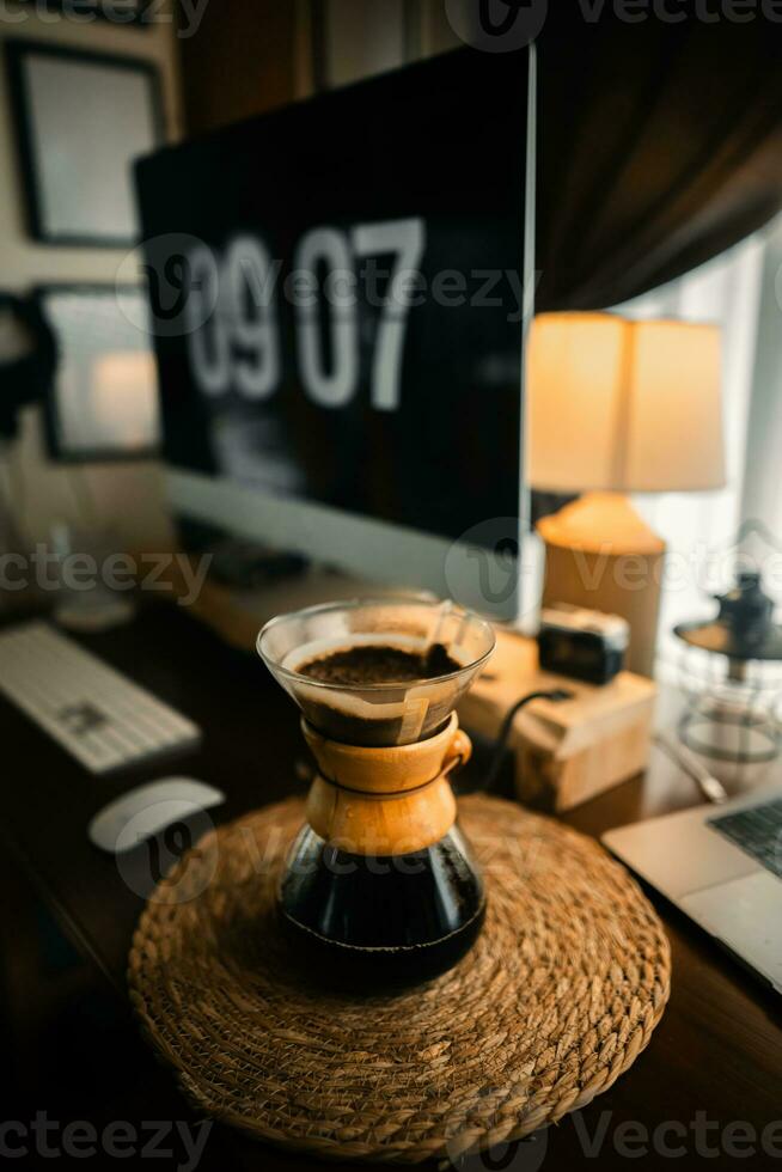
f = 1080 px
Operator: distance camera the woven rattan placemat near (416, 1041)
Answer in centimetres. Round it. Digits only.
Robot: 60
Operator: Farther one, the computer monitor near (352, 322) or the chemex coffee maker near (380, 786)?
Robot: computer monitor
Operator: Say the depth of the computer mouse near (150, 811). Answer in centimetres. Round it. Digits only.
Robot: 81
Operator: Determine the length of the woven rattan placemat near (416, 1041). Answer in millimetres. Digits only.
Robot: 305
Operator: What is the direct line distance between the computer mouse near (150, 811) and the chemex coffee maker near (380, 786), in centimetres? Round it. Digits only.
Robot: 26
